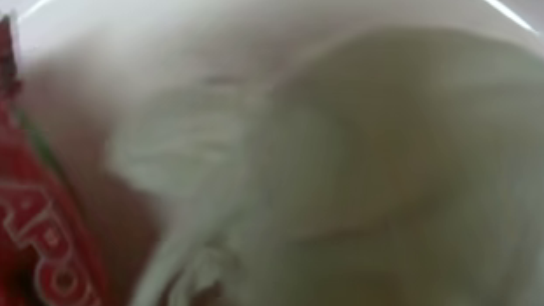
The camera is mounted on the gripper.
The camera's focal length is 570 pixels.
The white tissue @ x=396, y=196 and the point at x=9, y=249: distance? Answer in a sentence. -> The point at x=9, y=249 lies at a distance from the white tissue @ x=396, y=196 of about 5.9 cm.
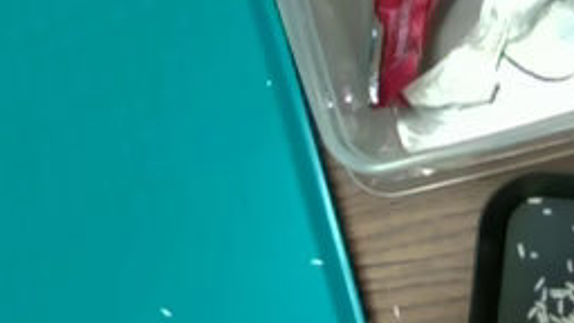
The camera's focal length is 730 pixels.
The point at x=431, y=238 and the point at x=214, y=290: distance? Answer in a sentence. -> The point at x=214, y=290 lies at a distance from the point at x=431, y=238 of about 11.5 cm.
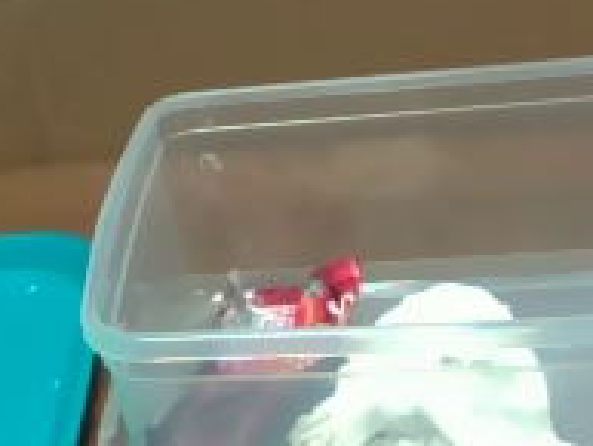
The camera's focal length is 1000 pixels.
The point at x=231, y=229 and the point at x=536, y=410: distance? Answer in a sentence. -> The point at x=536, y=410 lies at a distance from the point at x=231, y=229 of about 17.9 cm.
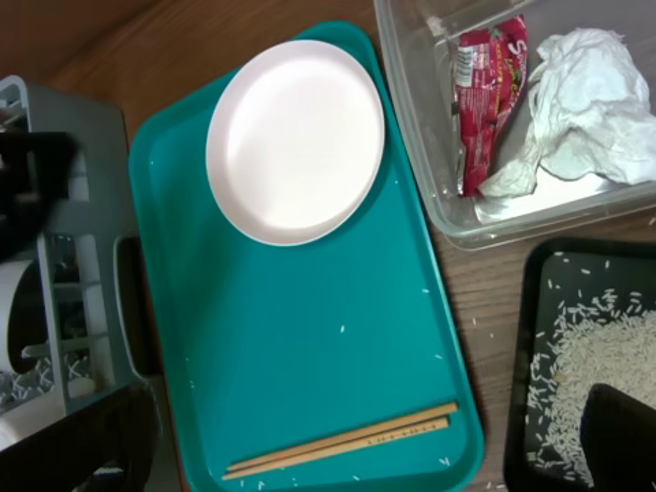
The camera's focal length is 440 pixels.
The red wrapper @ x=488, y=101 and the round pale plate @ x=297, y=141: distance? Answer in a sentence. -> The round pale plate @ x=297, y=141 lies at a distance from the red wrapper @ x=488, y=101 of about 17.9 cm.
